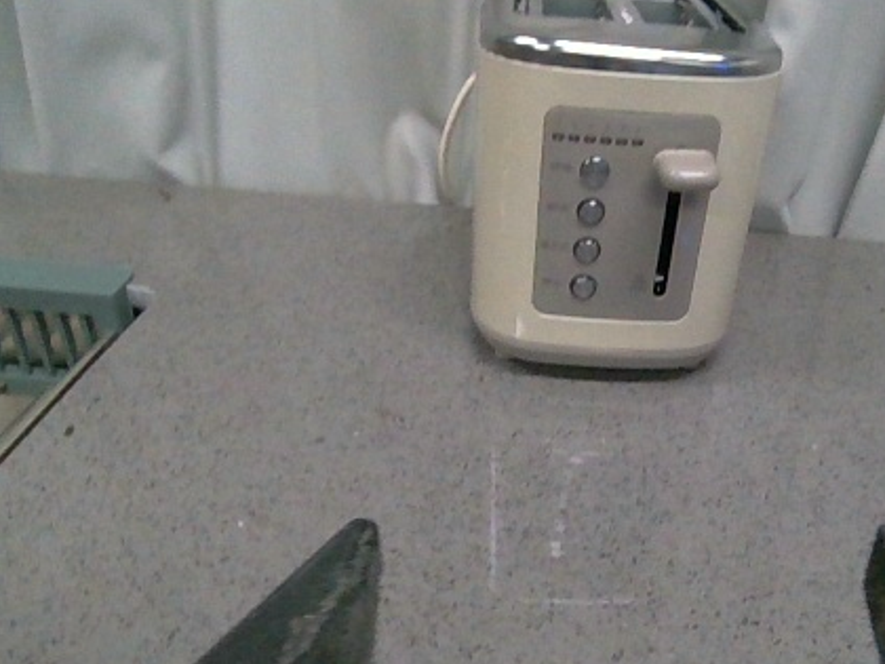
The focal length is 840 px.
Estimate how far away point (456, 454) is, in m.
0.424
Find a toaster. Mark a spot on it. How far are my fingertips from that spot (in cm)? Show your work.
Where the fingertips would meet: pixel (621, 546), depth ≈ 10.2 cm
Toaster: pixel (624, 87), depth ≈ 39.2 cm
Forward = object depth - fingertip depth = 39.2 - 10.2 = 29.0 cm
Right of the fingertips ≈ 3.1 cm
Down from the fingertips ≈ -16.1 cm
Distance = √(forward² + right² + down²) = √(29.0² + 3.1² + (-16.1)²) = 33.3 cm
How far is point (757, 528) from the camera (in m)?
0.391
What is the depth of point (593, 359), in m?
0.472
